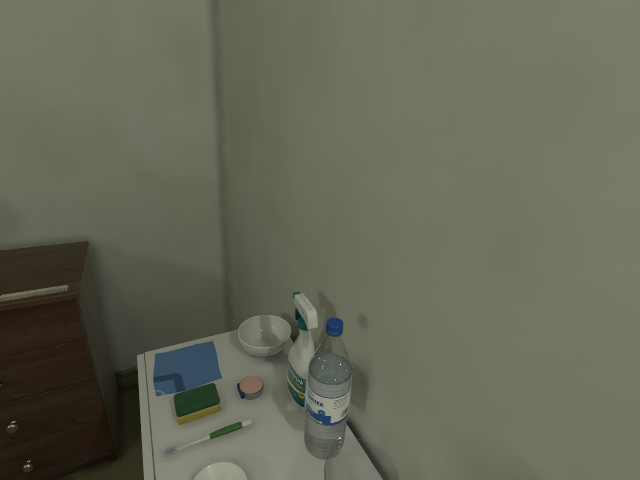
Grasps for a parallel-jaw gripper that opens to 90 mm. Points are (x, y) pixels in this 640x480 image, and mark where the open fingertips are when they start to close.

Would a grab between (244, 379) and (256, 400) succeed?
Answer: Yes

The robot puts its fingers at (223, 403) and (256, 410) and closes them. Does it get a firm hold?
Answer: No

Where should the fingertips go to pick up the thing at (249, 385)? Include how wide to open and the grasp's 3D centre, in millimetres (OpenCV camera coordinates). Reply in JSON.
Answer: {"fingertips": [[232, 391], [268, 387]], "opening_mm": 90, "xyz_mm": [-174, 375, 875]}

